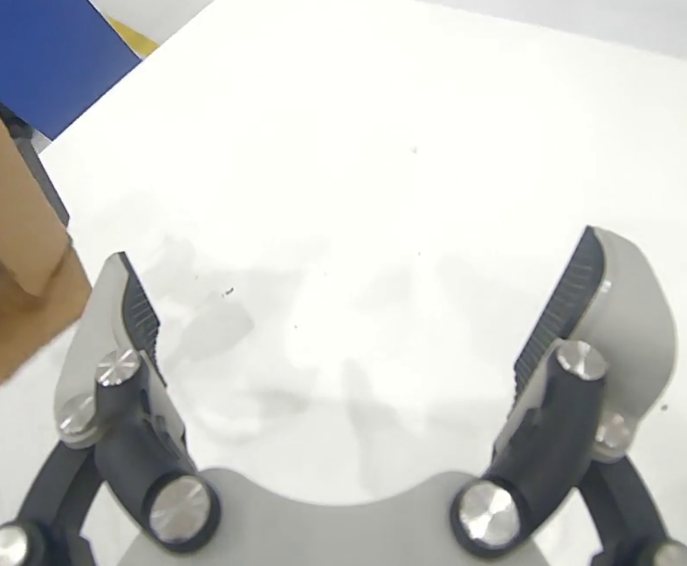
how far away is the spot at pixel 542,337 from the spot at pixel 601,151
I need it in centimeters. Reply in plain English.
Around 28.8 cm, point to point.
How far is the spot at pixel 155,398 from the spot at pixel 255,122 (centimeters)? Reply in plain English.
Straight line: 42.7 cm.
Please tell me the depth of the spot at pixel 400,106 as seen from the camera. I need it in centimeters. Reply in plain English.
Around 39.5 cm.
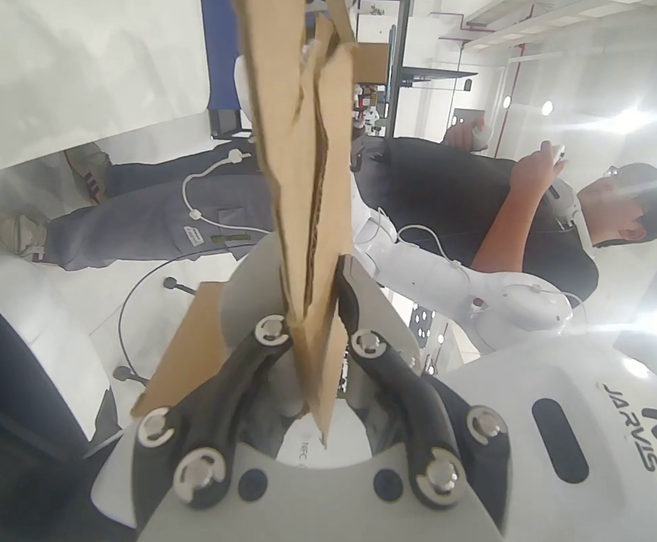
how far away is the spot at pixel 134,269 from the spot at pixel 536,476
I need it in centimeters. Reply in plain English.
Around 156.3 cm, point to point.
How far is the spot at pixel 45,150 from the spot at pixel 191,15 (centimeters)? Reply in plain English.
Straight line: 36.8 cm.
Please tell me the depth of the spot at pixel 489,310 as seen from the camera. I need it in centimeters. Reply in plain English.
Around 49.9 cm.
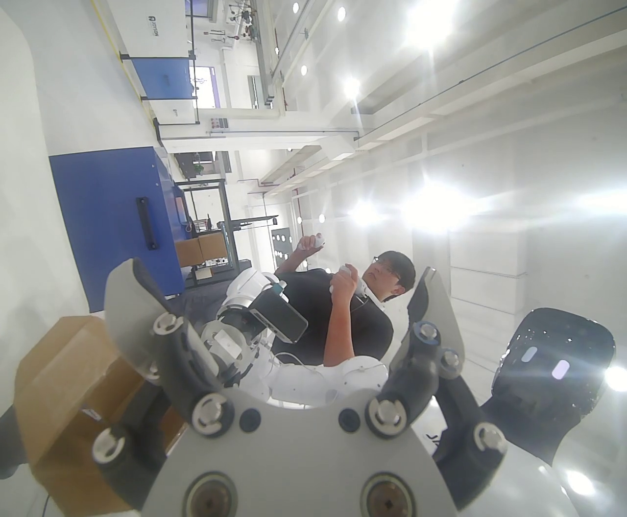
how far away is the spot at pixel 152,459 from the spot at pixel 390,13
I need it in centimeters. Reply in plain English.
Around 613.0 cm, point to point.
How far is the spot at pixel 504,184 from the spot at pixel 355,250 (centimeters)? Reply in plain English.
Straight line: 418.8 cm.
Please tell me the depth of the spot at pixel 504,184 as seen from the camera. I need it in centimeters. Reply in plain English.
Around 428.8 cm.
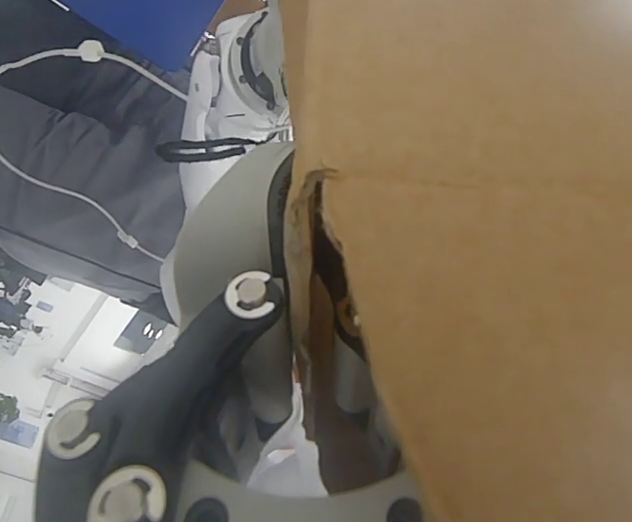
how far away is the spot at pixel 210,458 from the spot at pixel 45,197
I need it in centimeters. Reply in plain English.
Around 68.8 cm, point to point.
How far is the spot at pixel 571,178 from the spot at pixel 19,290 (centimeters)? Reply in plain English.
Straight line: 608.7 cm.
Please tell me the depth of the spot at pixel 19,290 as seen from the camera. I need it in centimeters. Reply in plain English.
Around 521.5 cm.
